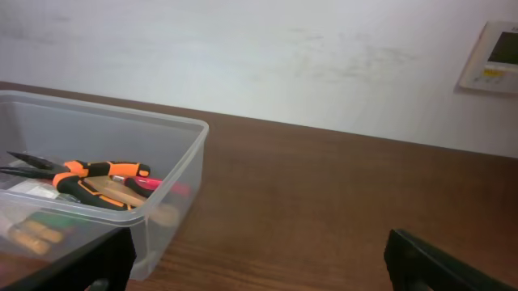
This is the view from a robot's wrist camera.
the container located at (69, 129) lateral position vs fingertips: left by 28.1 centimetres
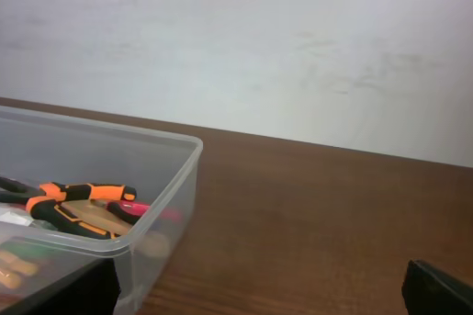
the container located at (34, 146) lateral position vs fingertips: left by 29.6 centimetres
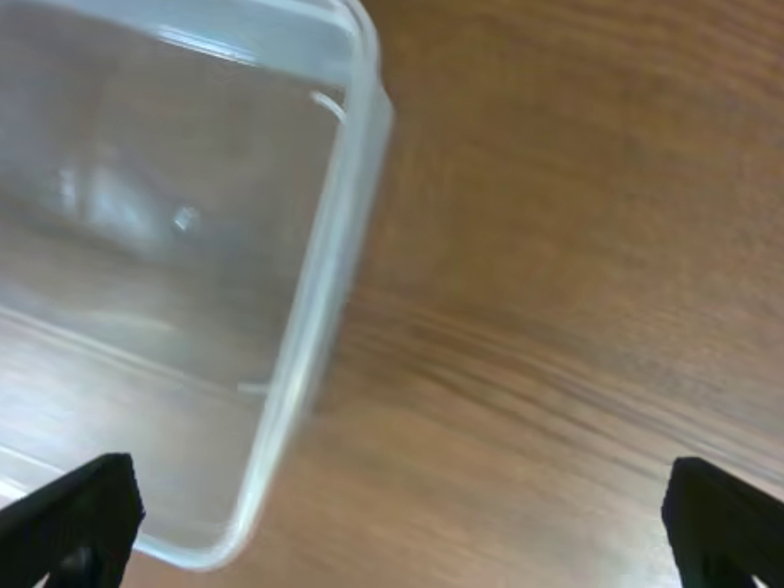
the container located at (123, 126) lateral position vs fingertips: left by 13.7 centimetres
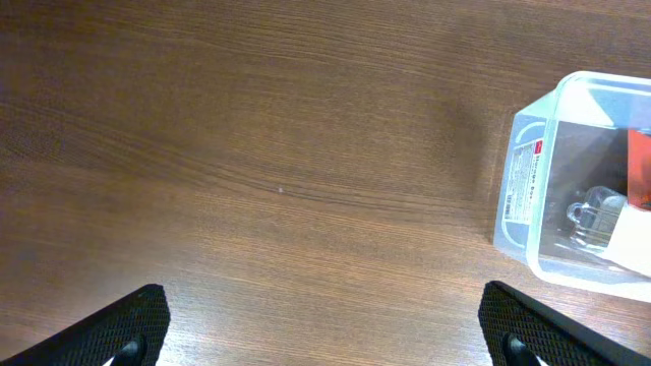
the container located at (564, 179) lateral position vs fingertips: right by 27.2 centimetres
